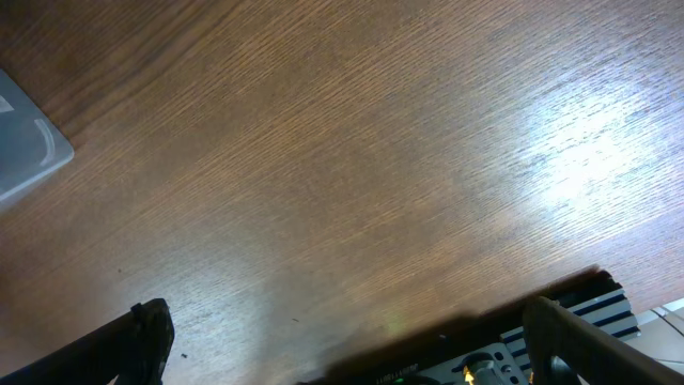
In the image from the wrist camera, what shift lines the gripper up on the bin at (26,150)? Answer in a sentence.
The move is 0.199 m to the left and 0.004 m up.
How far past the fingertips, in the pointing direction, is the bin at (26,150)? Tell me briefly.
Looks like 0.135 m.
